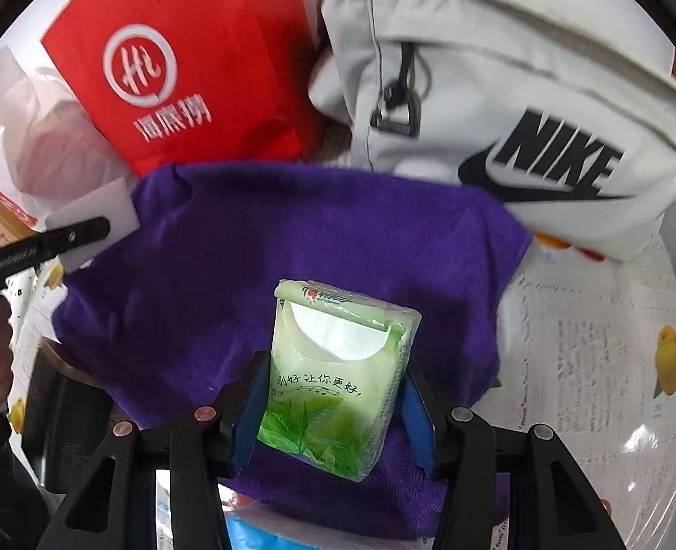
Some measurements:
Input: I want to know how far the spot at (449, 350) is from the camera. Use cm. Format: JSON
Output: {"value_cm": 13.6}
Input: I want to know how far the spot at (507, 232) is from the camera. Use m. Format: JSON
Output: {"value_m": 0.155}
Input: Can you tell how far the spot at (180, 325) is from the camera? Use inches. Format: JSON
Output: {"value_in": 7.6}
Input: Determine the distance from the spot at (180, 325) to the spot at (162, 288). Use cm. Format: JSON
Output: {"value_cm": 4.7}
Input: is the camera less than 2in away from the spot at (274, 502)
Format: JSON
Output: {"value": false}
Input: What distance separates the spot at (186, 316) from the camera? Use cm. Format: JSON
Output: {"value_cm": 19.7}
